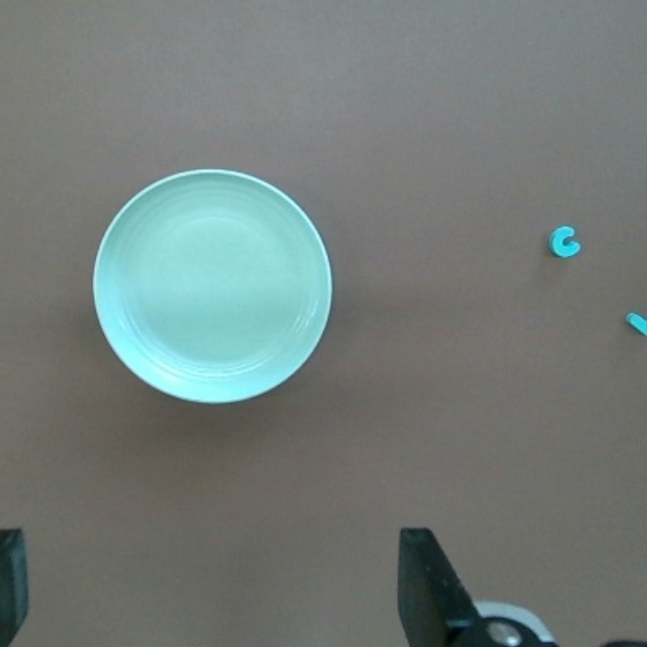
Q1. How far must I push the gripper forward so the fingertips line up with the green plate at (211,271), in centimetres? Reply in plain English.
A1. Moving straight along its axis, the tool tip reaches the level of the green plate at (211,271) after 38.2 centimetres.

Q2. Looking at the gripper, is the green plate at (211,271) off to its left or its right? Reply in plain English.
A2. To reach the green plate at (211,271), the hand has to go left.

